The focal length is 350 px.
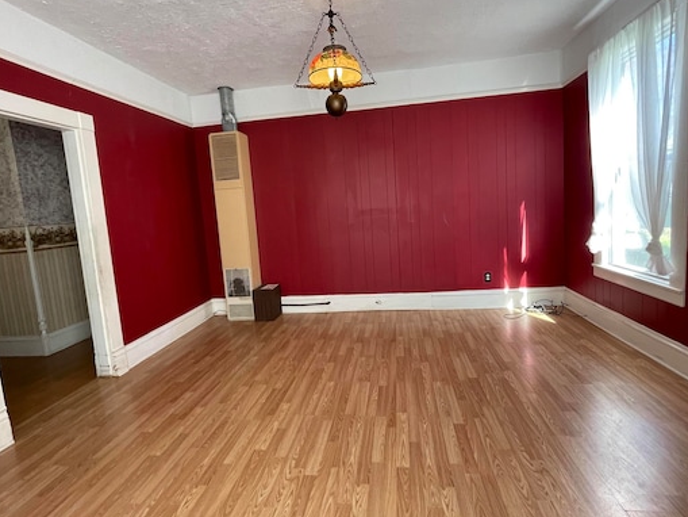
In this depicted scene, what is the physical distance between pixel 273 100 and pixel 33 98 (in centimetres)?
250

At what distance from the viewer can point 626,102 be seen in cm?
286

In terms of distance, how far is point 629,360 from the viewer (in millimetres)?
2900

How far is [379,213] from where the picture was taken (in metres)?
4.55

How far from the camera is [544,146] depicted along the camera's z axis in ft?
13.5

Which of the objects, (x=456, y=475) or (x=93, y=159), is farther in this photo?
(x=93, y=159)

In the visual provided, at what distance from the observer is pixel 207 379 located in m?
3.09

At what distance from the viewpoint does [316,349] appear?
3.56 meters

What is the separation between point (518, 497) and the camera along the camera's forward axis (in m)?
1.69

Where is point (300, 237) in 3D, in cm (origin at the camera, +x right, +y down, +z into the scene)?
(-59, -30, 476)

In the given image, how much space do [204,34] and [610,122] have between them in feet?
12.2

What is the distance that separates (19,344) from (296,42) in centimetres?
435

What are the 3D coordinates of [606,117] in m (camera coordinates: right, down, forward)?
(2.39, -1.30, 3.13)

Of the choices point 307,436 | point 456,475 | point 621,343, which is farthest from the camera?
point 621,343

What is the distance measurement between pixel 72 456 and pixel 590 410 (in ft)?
10.6

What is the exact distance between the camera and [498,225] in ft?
14.3

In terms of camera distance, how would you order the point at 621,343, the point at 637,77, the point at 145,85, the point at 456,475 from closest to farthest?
the point at 456,475, the point at 637,77, the point at 621,343, the point at 145,85

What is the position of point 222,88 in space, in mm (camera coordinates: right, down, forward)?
(-1527, -2140, 4300)

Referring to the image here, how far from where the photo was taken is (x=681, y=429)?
6.78 feet

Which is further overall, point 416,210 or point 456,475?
point 416,210

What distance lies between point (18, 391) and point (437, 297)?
169 inches

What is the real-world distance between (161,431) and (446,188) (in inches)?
149

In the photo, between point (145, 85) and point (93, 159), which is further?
point (145, 85)
